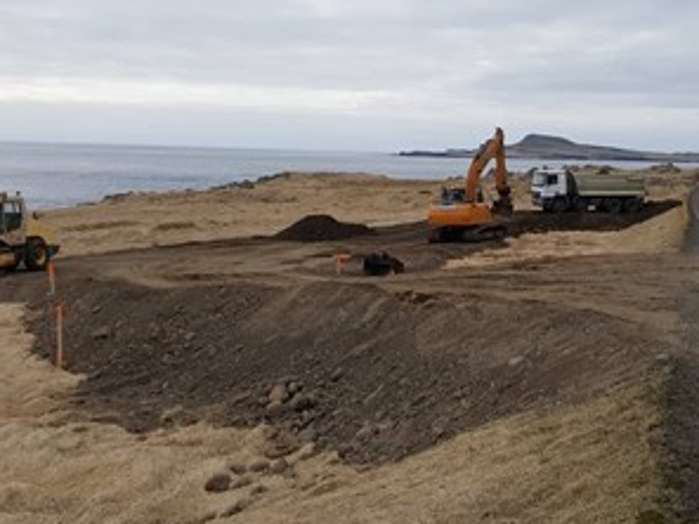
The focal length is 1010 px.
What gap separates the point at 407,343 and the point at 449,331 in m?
0.74

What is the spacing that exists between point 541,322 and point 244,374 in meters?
5.41

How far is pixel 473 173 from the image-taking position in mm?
40504

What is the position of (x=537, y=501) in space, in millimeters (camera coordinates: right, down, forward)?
(1417, 1805, 7610)

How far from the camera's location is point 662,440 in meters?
8.43

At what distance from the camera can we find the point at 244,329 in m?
20.2

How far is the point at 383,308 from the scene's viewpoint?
60.6 ft

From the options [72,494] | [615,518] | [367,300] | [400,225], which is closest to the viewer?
[615,518]

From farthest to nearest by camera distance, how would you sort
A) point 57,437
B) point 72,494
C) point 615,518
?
1. point 57,437
2. point 72,494
3. point 615,518

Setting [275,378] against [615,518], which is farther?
[275,378]

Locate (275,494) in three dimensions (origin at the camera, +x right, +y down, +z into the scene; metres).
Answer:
(-0.80, 2.55, 11.38)

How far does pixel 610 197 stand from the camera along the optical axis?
54109mm

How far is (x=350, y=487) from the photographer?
10285 mm

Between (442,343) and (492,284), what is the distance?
6190 millimetres

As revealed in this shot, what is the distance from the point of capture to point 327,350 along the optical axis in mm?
17687

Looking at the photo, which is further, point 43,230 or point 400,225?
point 400,225

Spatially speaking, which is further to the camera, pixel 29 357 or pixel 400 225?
pixel 400 225

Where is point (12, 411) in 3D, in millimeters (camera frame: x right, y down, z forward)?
(-5442, 2428, 17185)

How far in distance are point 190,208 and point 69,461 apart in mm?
61962

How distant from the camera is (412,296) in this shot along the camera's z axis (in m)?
19.1

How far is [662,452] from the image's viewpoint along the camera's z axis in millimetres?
8062

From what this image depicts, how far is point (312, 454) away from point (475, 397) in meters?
2.22

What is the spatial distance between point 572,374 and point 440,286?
8596mm
